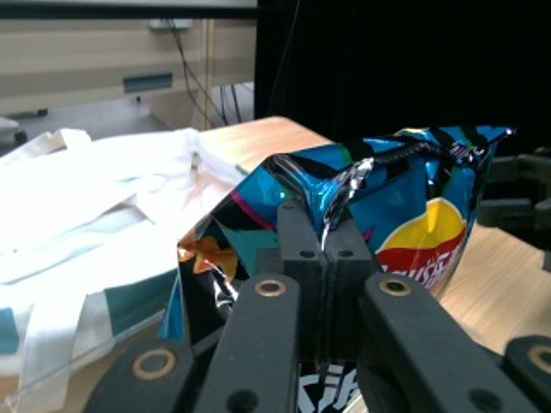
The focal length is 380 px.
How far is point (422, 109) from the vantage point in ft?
4.34

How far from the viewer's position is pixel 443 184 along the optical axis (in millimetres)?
146

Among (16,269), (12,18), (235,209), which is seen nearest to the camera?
(235,209)

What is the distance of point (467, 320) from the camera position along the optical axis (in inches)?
14.90

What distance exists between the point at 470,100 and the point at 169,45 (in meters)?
1.14

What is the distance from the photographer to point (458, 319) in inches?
14.89

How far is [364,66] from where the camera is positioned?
1.45m

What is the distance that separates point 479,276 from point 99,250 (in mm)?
423

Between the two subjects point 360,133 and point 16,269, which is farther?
point 360,133

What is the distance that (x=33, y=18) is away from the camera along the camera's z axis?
0.93m

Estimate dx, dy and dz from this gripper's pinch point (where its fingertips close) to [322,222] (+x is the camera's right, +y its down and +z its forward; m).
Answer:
(0.004, -0.003, -0.015)

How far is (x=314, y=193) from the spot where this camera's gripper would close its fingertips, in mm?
13

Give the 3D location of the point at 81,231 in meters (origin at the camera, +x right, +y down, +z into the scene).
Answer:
(-0.199, 0.026, 0.380)

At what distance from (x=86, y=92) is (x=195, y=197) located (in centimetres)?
121.5

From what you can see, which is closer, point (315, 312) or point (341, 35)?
point (315, 312)

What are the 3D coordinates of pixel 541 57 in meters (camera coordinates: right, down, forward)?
(0.719, -0.403, 1.012)

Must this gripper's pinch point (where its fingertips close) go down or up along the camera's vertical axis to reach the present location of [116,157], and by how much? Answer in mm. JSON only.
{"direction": "up", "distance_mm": 60}

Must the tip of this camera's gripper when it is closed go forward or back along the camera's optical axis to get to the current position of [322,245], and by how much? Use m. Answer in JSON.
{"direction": "back", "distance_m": 0.023}

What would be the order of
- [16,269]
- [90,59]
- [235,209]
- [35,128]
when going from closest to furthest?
[235,209] → [16,269] → [90,59] → [35,128]

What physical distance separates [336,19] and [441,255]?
5.007 feet

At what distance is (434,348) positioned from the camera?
0.185 ft

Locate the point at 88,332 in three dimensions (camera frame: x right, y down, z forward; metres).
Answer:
(-0.110, 0.075, 0.218)

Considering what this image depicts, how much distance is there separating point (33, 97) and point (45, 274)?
47.76 inches

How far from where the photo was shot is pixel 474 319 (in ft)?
1.25

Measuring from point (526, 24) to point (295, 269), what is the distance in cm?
125.6

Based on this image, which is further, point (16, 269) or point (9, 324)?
point (16, 269)

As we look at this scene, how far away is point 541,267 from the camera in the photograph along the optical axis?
1.529 feet
